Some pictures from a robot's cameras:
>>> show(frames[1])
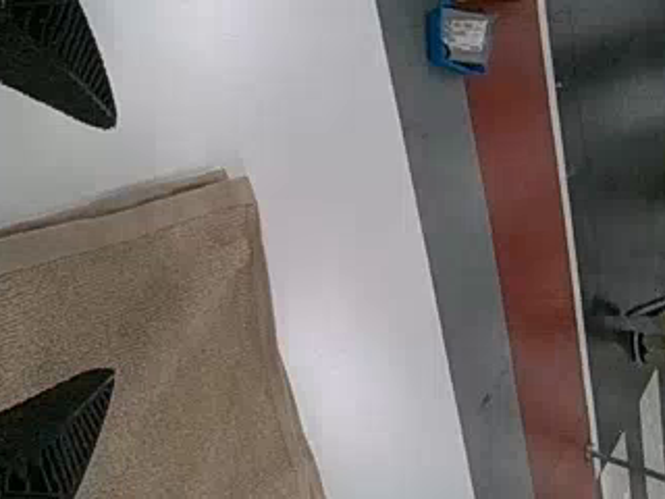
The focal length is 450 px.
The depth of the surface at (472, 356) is 2.04m.
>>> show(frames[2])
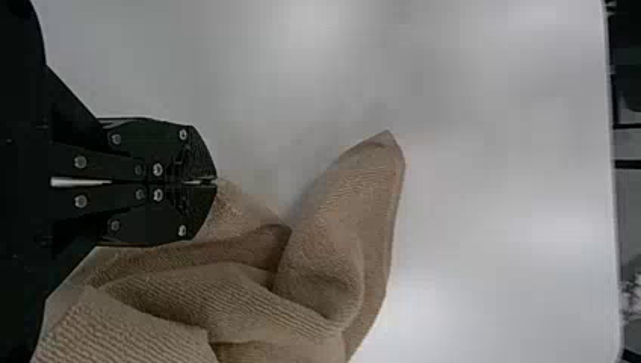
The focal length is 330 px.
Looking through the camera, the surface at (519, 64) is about 0.42m away.
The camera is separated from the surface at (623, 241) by 2.34m.
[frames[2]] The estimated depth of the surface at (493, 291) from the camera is 0.41m.
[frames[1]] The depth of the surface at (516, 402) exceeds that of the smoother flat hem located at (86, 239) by 2.13m.
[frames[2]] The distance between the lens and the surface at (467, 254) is 0.38m.
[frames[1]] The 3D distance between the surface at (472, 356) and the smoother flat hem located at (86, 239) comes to 2.02m.
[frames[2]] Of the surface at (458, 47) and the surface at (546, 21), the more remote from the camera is the surface at (546, 21).
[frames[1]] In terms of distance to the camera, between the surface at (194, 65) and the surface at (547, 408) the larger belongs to the surface at (547, 408).
